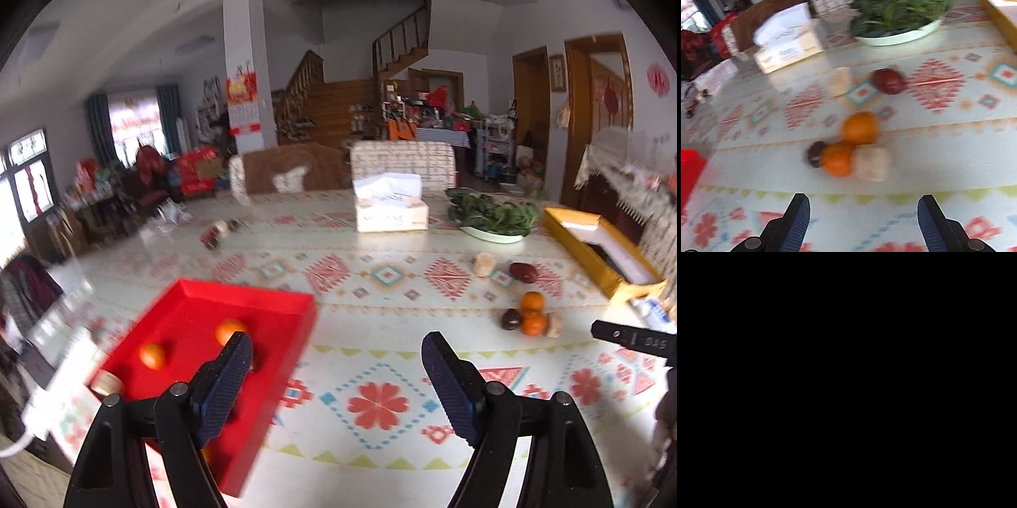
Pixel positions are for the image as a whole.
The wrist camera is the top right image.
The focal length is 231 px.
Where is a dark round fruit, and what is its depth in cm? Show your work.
Position in the image: (816, 154)
Edges: (809, 165), (820, 140)
Size in the image = √((820 - 809)² + (165 - 140)²) = 27 px
Physical size ≈ 2.7 cm
Distance from the camera = focal length × physical size / size in the image = 231 × 2.7 / 27 = 23.1 cm
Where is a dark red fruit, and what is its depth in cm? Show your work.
Position in the image: (891, 81)
Edges: (888, 68), (888, 95)
Size in the image = 95 - 68 = 27 px
Physical size ≈ 3.2 cm
Distance from the camera = focal length × physical size / size in the image = 231 × 3.2 / 27 = 27.4 cm
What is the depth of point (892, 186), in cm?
19.1
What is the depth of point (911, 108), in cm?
24.5
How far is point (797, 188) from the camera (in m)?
0.23
